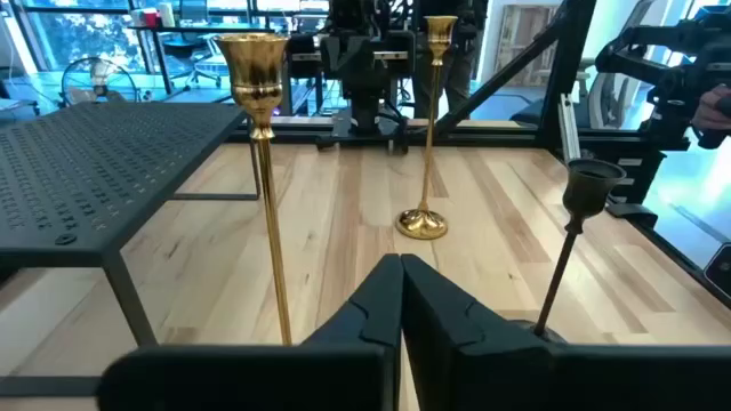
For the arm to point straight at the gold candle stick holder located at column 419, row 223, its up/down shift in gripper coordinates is 12.1 cm down.
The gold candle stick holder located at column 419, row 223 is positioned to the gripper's right.
